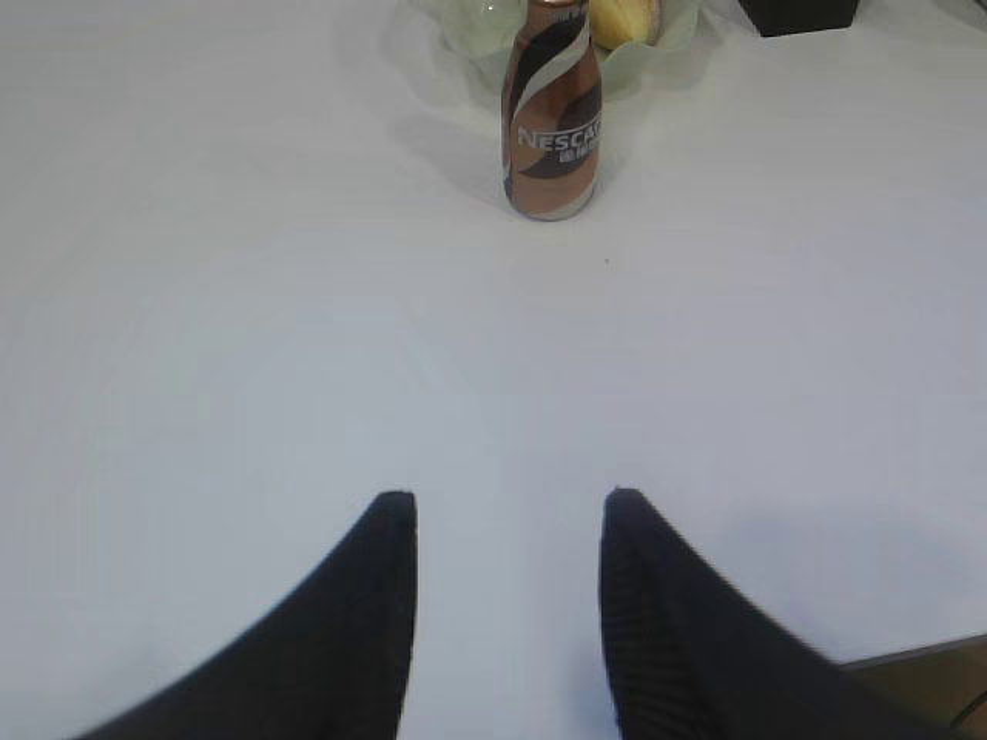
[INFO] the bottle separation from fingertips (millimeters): 321
